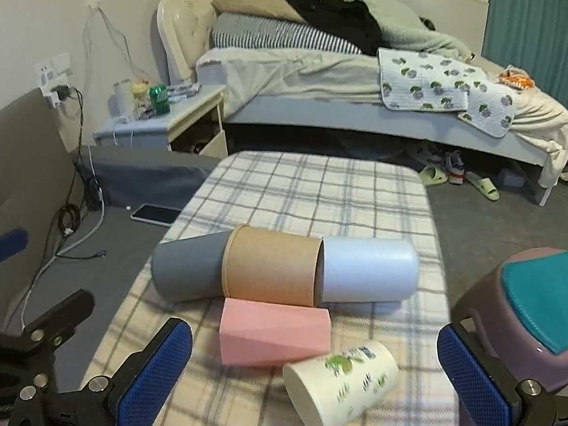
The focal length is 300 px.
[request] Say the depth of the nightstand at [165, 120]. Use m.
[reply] Close to 0.848 m.
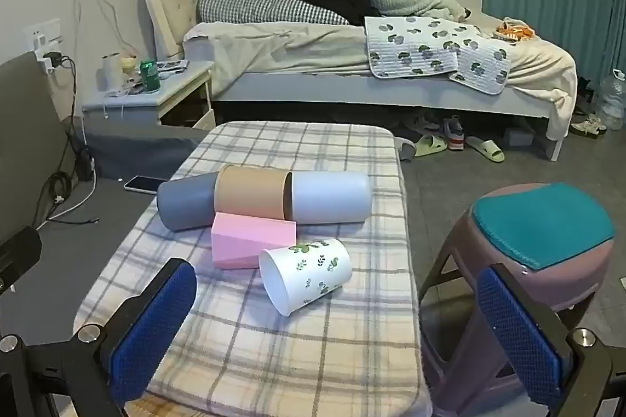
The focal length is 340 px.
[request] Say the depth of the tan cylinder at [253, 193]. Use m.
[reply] Close to 0.401 m.
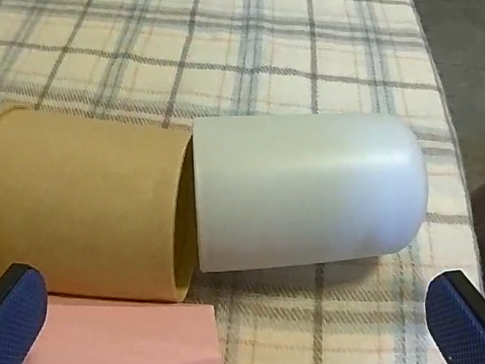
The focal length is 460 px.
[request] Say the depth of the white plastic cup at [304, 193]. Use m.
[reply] Close to 0.177 m.
